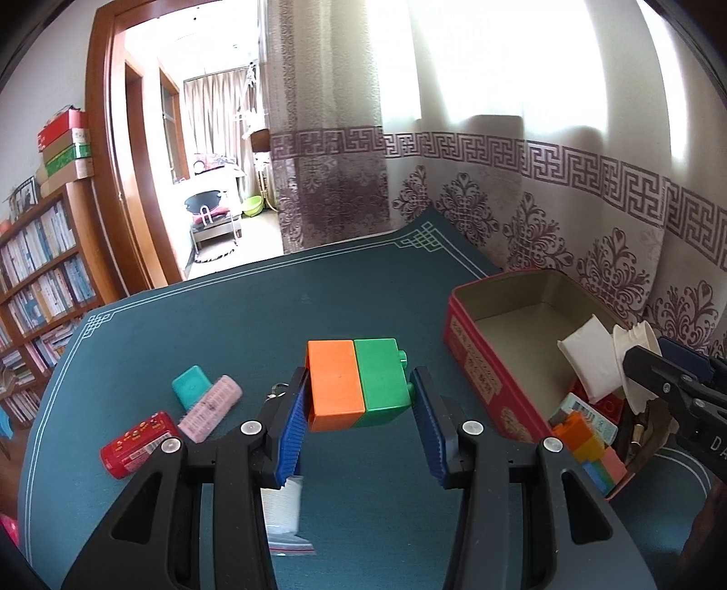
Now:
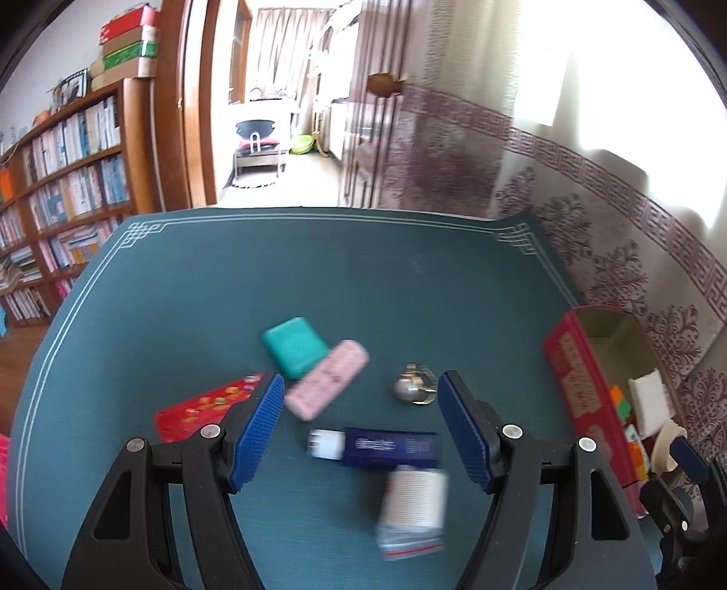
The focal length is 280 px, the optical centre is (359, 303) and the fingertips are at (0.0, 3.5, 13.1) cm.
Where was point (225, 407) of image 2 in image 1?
[137, 436]
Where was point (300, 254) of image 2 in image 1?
[207, 314]
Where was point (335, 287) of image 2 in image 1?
[231, 334]
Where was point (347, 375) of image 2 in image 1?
[222, 402]
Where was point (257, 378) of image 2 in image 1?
[157, 413]
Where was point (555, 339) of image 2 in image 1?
[448, 326]
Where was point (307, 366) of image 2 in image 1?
[197, 401]
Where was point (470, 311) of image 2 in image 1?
[354, 324]
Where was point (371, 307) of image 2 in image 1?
[258, 344]
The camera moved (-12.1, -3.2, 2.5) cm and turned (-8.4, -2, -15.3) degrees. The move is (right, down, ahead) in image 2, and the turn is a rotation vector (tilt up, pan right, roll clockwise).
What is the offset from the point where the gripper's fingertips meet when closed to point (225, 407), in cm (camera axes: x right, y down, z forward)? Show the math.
In image 1: (137, 436)
Lens distortion: too large to triangulate
Estimated depth ~ 16.2 cm
Right of the camera ~ -8.9 cm
Down from the camera ~ 7.0 cm
Offset = (right, down, depth) - fingertips = (-8.9, 7.0, 16.2) - (0.0, 3.5, 13.1) = (-8.9, 3.5, 3.1) cm
Would closing now pinch that exact spot? no
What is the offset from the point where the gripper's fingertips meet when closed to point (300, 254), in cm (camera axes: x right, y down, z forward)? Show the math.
In image 1: (207, 314)
Lens distortion: too large to triangulate
Estimated depth ~ 33.6 cm
Right of the camera ~ -7.2 cm
Down from the camera ~ -6.0 cm
Offset = (right, down, depth) - fingertips = (-7.2, -6.0, 33.6) - (0.0, 3.5, 13.1) = (-7.2, -9.5, 20.5) cm
Would closing now pinch that exact spot? no
